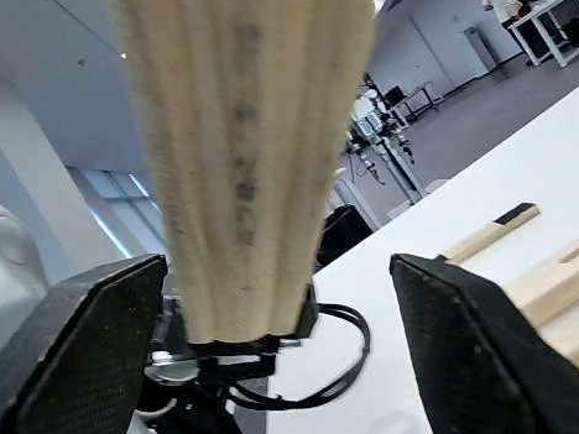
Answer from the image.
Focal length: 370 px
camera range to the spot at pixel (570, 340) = 0.20 m
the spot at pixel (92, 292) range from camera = 0.07 m
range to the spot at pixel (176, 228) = 0.08 m
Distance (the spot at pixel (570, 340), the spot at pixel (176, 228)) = 0.22 m
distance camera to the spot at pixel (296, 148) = 0.07 m
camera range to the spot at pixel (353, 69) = 0.06 m
